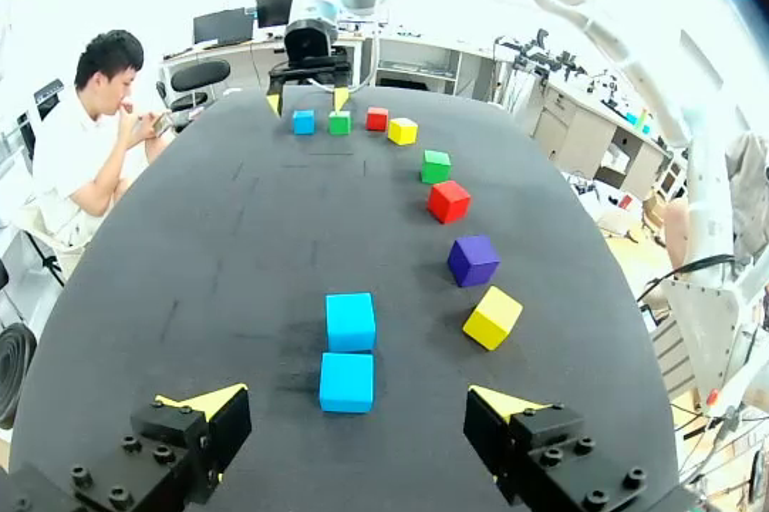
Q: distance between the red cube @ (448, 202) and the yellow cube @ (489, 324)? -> Approximately 13.6 cm.
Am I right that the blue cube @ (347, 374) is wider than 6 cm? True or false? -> False.
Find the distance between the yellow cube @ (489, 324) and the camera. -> Approximately 19.8 cm.
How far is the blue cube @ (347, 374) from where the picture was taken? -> Approximately 17.1 cm.
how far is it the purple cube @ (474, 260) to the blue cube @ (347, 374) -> Approximately 13.6 cm.
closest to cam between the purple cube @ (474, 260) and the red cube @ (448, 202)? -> The purple cube.
